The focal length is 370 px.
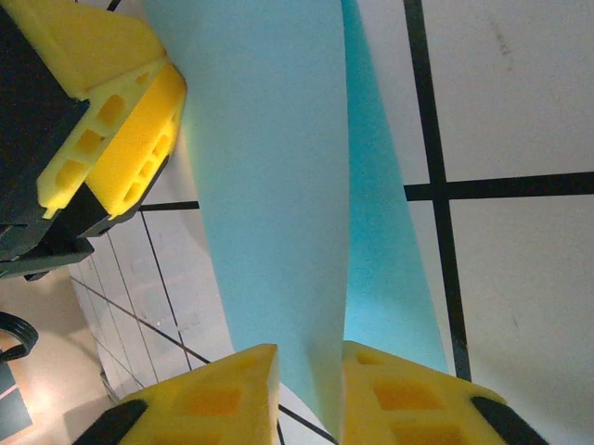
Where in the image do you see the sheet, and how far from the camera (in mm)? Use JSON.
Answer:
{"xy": [269, 185], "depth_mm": 124}

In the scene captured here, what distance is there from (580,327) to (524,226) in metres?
0.022

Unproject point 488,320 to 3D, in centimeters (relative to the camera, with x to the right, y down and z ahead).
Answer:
(4.4, 2.2, 8.4)

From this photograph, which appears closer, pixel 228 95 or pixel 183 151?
pixel 228 95

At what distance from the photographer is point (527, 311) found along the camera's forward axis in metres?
0.077

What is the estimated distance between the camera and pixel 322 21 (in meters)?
0.092

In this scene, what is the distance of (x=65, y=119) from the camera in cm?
9.2

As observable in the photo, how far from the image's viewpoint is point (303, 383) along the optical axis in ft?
0.477

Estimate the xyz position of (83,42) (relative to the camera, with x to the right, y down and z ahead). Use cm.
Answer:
(-5.8, -5.0, 9.9)

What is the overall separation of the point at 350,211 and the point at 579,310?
0.181ft

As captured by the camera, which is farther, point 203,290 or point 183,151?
point 203,290

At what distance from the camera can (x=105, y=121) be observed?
0.358 ft

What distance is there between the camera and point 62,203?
110mm

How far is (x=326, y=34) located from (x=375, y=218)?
0.049 m

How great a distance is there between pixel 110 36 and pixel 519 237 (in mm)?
120

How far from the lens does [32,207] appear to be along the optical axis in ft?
0.327

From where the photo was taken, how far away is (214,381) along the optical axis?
2.80 inches

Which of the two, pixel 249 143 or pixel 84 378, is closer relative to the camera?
pixel 249 143
